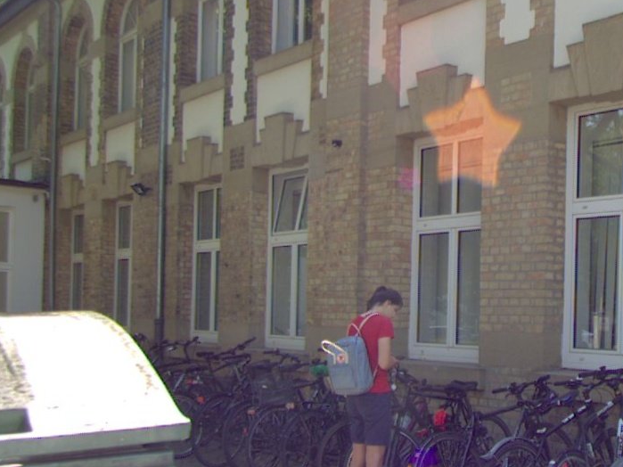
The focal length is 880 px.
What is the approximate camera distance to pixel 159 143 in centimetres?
1380

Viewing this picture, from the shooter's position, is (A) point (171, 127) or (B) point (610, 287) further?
(A) point (171, 127)

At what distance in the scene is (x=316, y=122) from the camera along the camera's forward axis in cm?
1061

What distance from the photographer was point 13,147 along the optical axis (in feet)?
66.1

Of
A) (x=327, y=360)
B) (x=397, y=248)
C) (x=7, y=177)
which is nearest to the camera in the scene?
(x=327, y=360)

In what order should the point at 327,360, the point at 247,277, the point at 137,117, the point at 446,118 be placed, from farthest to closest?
the point at 137,117
the point at 247,277
the point at 446,118
the point at 327,360

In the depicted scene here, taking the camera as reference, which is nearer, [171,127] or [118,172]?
[171,127]

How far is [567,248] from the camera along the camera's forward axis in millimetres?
7712

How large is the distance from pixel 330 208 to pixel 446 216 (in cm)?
160

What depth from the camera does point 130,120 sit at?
15150mm

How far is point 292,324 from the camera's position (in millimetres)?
11270

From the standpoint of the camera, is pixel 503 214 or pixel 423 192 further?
pixel 423 192

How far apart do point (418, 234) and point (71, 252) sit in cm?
998

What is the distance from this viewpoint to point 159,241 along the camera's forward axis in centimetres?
1357

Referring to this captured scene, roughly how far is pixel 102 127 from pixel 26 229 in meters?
3.10

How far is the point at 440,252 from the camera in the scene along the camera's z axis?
9.83m

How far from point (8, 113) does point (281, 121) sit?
1119cm

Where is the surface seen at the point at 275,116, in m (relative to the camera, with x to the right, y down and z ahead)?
(-0.41, -1.38, 11.18)

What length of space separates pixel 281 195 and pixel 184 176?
6.81 ft

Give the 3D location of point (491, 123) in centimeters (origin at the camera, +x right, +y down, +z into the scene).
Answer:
(169, -99, 824)

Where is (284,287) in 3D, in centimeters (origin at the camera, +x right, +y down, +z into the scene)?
(-34, 70, 1200)

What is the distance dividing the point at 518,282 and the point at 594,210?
0.91 meters

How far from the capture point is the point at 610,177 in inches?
314
